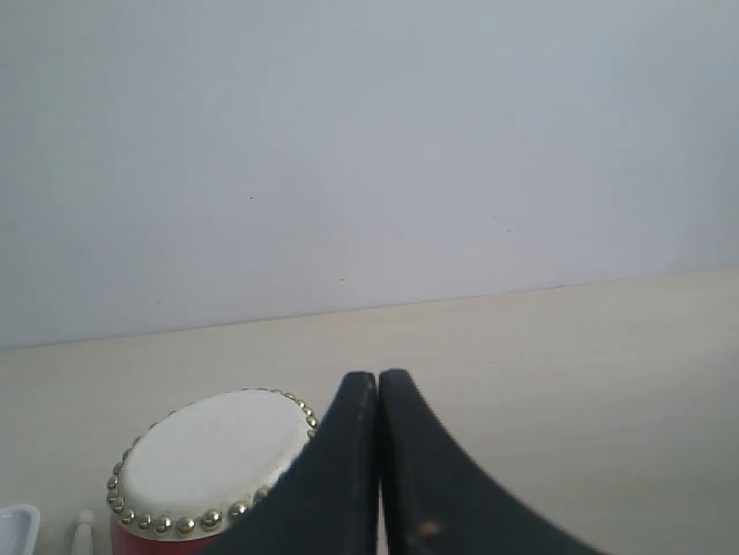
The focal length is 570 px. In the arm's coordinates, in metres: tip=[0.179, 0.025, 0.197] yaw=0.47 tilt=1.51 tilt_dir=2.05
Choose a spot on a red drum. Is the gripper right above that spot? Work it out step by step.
Red drum: at (209, 464)
Spot straight below the gripper: below the picture
Gap right in the picture ≈ -0.102 m
Gap up in the picture ≈ 0.138 m
Picture right, in the arm's axes = (cos(yaw), sin(yaw)) = (cos(0.47), sin(0.47)) = (0.892, 0.453)
Picture up, in the arm's axes = (-sin(yaw), cos(yaw)) = (-0.453, 0.892)
Move = gap right × picture right + gap up × picture up = -0.102 × (0.892, 0.453) + 0.138 × (-0.453, 0.892) = (-0.153, 0.077) m
New position = tip + move = (0.179, 0.025) + (-0.153, 0.077) = (0.026, 0.102) m
Distance to move = √((-0.153)² + 0.077²) = 0.171 m
Lined up (within 0.02 m)? 0.171 ≥ 0.02, so no
